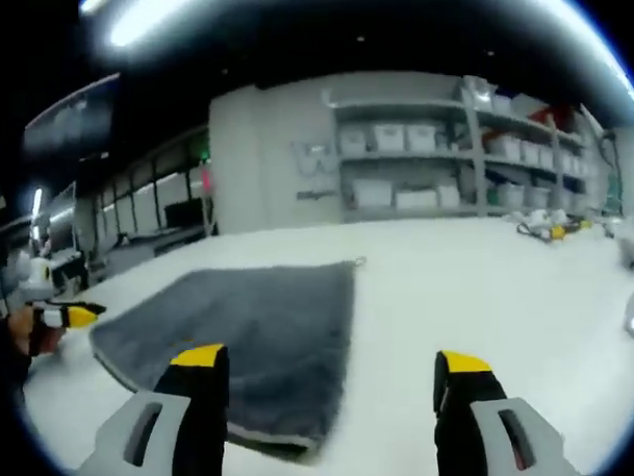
### does the surface at <327, 158> sit closer to the lens than the surface at <320, 409> does
Format: JSON
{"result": false}

### From where this photo was taken, how far away is the surface at <503, 168>? Use centimeters. Format: JSON
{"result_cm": 219.0}

### What's the distance from my viewpoint to the surface at <249, 369>? Use centimeters. Format: JSON
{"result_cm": 17.3}

### What's the depth of the surface at <347, 245> in this frame? Use centimeters. Format: JSON
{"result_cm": 61.7}

### Estimate how far from the lens the surface at <318, 102> is. Use centimeters. Format: JSON
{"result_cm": 250.8}

### Distance from the surface at <347, 245> to the surface at <320, 409>? Use centimeters. Format: JSON
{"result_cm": 51.4}

